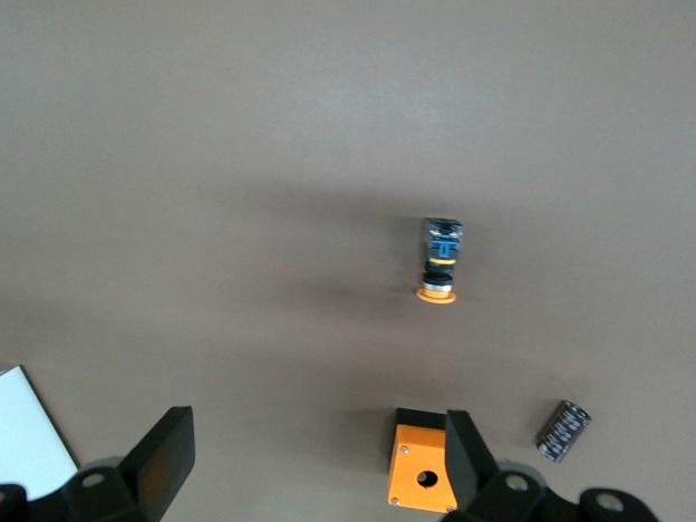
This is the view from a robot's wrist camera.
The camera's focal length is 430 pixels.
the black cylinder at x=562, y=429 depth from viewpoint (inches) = 18.1
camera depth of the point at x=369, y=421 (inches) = 19.7
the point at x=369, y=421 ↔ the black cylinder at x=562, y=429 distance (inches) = 8.3
